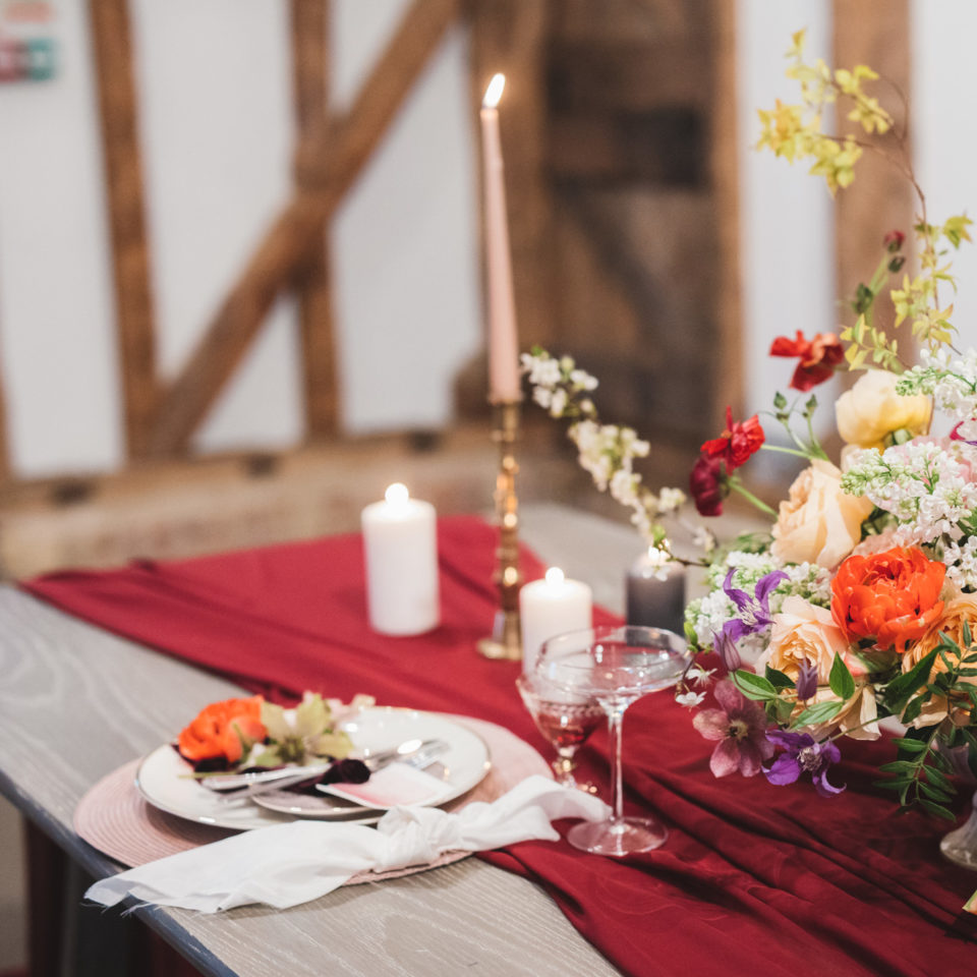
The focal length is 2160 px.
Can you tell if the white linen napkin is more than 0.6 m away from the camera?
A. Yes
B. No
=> A.
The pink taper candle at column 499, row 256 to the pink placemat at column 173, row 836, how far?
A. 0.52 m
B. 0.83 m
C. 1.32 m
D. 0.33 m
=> A.
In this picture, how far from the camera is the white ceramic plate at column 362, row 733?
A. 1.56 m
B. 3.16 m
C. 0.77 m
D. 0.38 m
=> A.
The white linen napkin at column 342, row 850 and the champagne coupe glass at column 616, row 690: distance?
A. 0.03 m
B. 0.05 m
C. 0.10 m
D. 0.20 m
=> D.
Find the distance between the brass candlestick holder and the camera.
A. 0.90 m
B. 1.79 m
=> B.
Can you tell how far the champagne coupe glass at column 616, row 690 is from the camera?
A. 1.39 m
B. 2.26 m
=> A.
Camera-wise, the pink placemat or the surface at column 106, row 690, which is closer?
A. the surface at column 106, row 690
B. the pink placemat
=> B.
